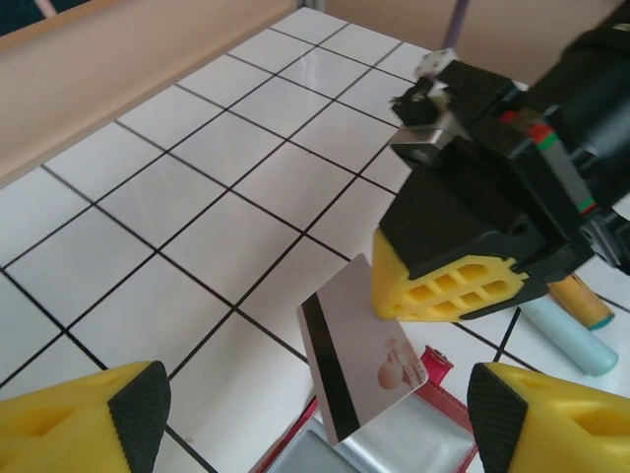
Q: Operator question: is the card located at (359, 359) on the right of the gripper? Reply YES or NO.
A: YES
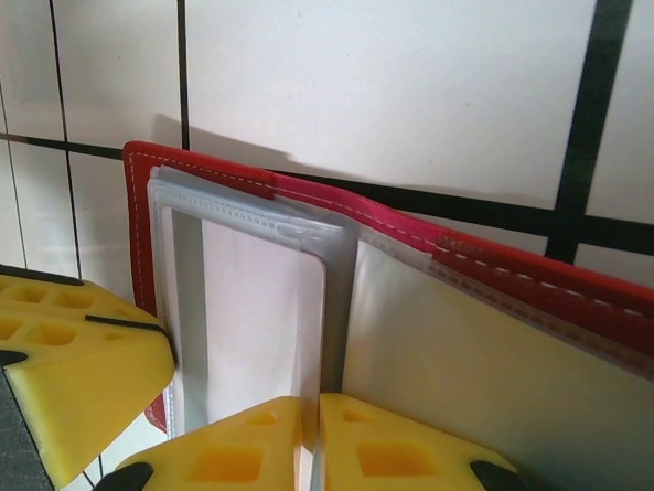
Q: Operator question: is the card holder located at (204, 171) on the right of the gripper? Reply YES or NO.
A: NO
